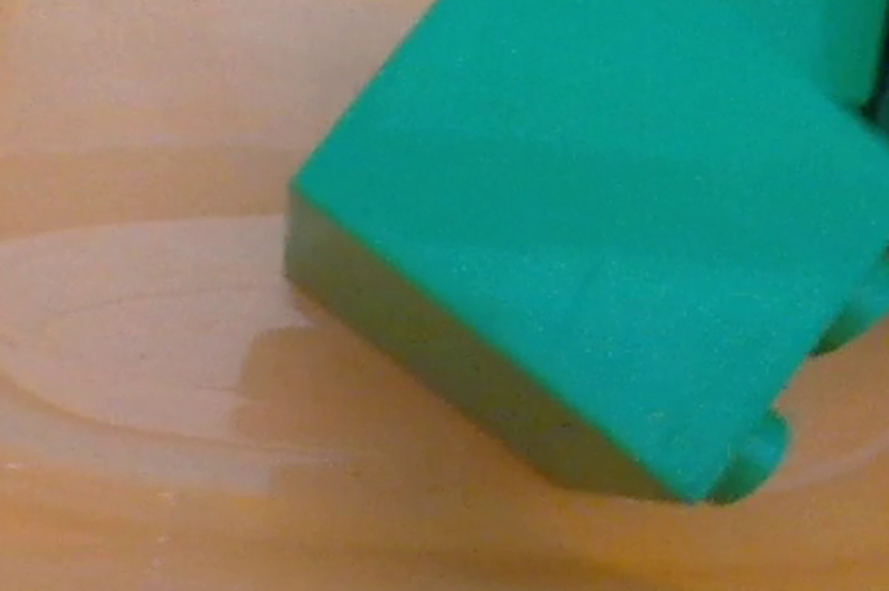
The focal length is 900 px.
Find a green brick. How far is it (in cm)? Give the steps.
Pixel: (596, 210)
Edge pixels: (397, 48), (794, 368)
Span in pixels = √((794 - 397)² + (368 - 48)²) = 510 px
Real span ≈ 3.7 cm
Depth = focal length × real span / span in pixels = 900 × 3.7 / 510 = 6.5 cm
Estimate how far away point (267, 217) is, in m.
0.096
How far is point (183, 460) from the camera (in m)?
0.095
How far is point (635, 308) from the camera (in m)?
0.065
